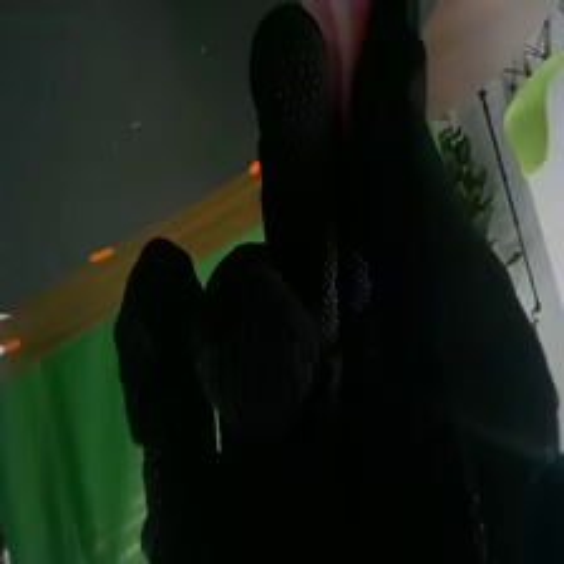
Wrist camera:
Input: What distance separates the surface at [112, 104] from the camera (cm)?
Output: 15.1cm
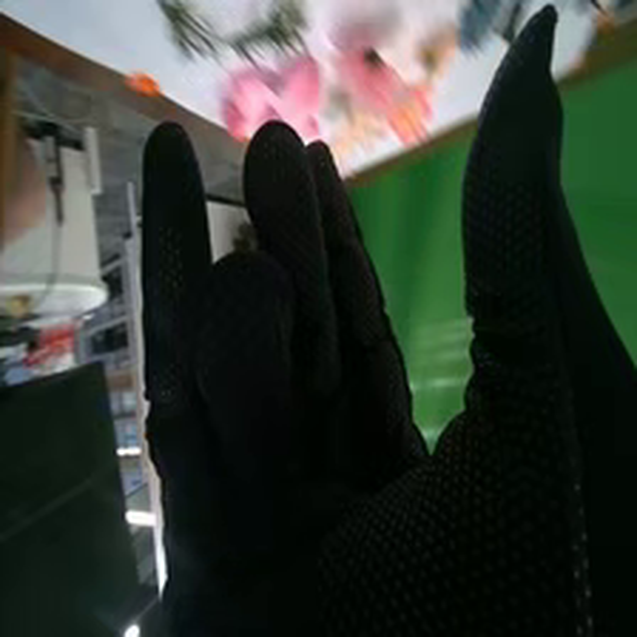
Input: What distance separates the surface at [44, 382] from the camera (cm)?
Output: 68.8cm
